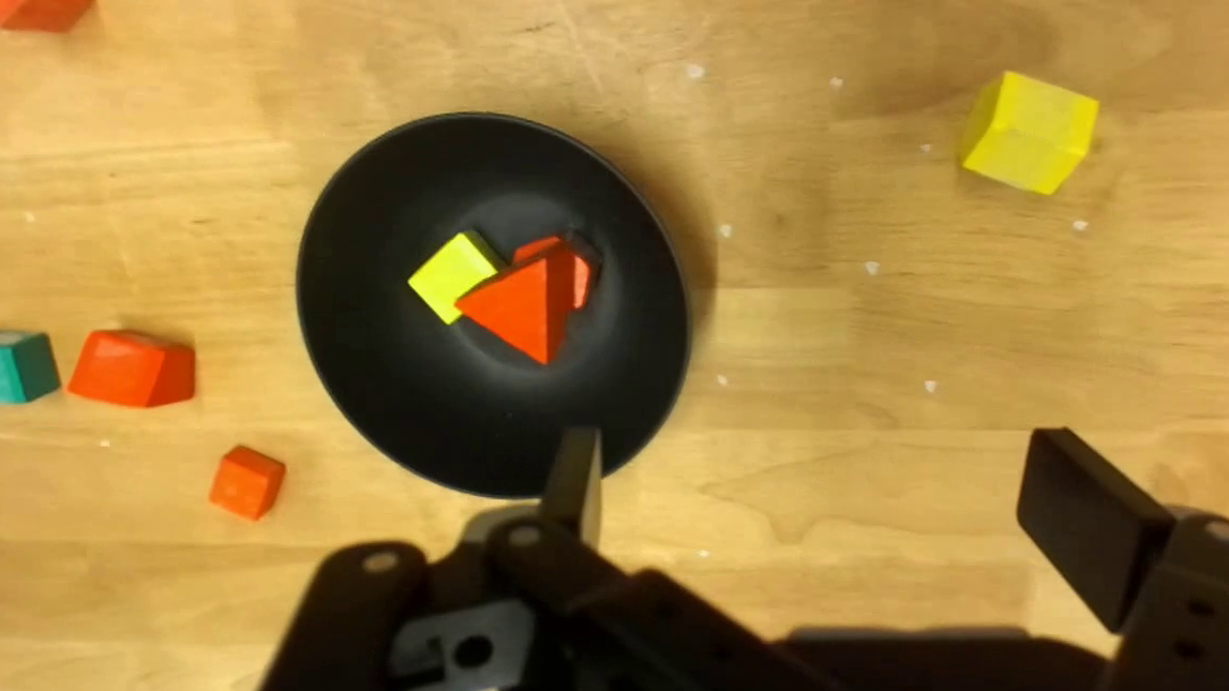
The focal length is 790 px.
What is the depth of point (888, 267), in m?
0.377
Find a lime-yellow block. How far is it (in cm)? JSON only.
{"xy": [1030, 124], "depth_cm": 31.4}
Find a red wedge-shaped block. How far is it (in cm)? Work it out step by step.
Pixel: (520, 303)
Edge pixels: (500, 337), (558, 244)
Span in the image = sqrt((558 - 500)^2 + (337 - 244)^2) = 110 px
Physical span ≈ 4.7 cm
Depth = focal length * physical span / span in the image = 790 * 4.7 / 110 = 33.8 cm
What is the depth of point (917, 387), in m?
0.398
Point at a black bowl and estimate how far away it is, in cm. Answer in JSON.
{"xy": [453, 403], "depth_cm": 39.7}
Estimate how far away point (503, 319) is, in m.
0.326
